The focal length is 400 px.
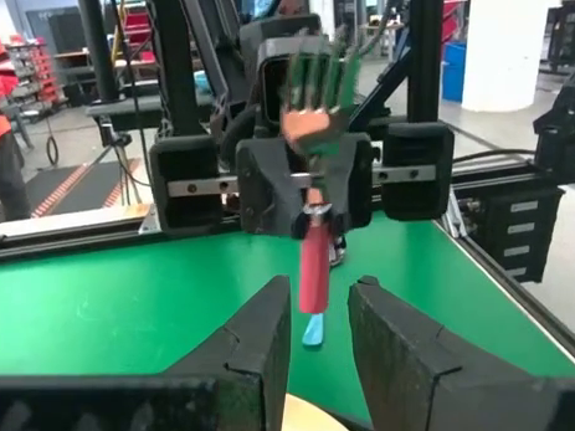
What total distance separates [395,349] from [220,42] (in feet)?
1.309

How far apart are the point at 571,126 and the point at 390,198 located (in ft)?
1.734

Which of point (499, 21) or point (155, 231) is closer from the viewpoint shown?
point (155, 231)

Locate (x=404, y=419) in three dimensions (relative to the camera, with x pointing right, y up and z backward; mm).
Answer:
(21, -36, -70)

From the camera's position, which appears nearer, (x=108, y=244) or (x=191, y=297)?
(x=191, y=297)

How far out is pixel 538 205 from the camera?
67.7cm

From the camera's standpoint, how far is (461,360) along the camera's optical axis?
0.202ft

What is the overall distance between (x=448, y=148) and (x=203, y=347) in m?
0.235

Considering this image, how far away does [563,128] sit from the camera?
63.8 centimetres

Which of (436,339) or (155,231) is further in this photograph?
(155,231)

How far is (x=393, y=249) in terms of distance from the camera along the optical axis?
571mm

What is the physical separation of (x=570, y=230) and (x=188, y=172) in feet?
8.253

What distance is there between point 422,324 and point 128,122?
3.570ft

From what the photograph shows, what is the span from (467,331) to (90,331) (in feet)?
1.378

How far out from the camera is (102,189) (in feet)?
11.020

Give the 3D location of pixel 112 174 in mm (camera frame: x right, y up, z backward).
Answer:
(-1617, 377, -3689)

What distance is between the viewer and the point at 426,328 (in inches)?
2.89

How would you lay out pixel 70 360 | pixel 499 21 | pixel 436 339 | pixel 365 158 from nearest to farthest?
pixel 436 339 → pixel 365 158 → pixel 70 360 → pixel 499 21

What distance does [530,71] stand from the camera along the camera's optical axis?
3719mm

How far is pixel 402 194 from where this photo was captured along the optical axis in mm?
273

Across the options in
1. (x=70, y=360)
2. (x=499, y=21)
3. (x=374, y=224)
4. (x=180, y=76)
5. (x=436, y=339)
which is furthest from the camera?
(x=499, y=21)

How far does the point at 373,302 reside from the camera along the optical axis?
0.284 ft

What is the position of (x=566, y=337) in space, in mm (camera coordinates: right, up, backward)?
(266, -116, -380)
